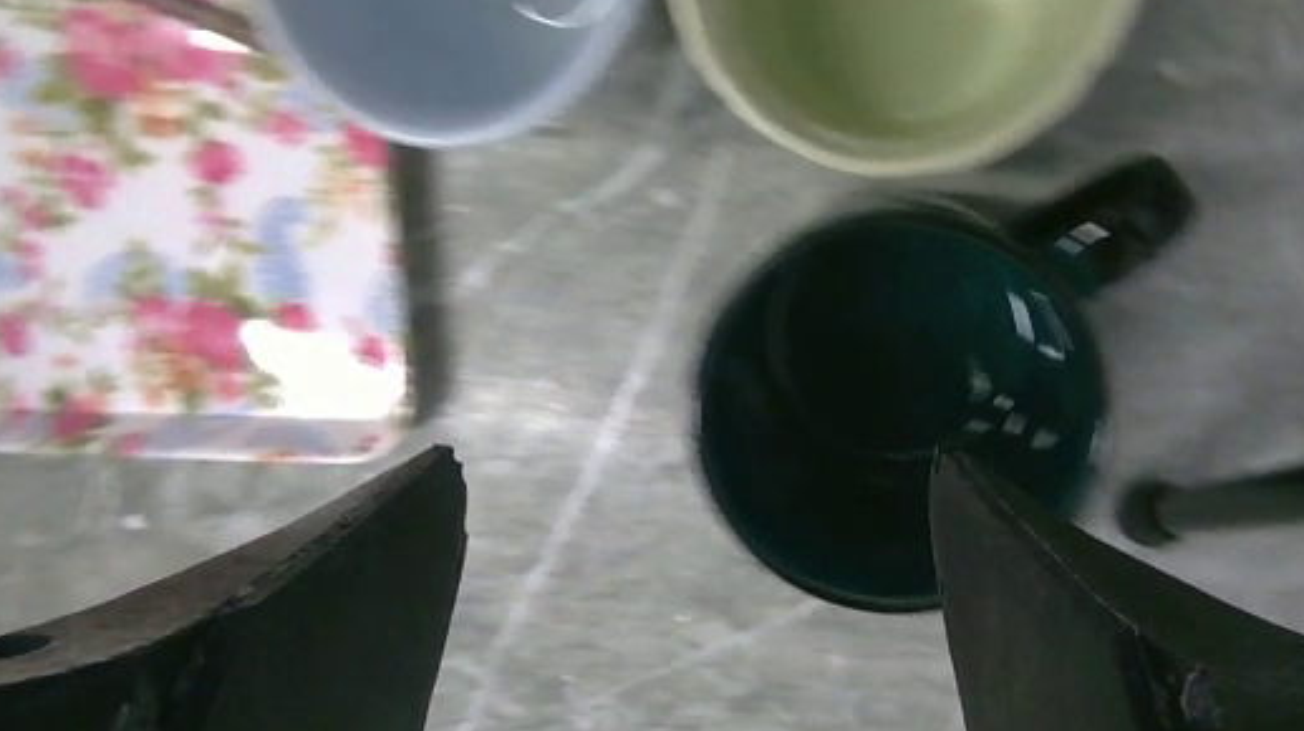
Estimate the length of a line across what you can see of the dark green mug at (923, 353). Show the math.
Real size ≈ 7.8 cm
Endpoints: (741, 286), (1103, 420)
Size in pixels = √((1103 − 741)² + (420 − 286)²) = 386 px
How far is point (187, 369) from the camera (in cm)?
33.0
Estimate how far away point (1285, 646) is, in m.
0.077
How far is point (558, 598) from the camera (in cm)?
33.1
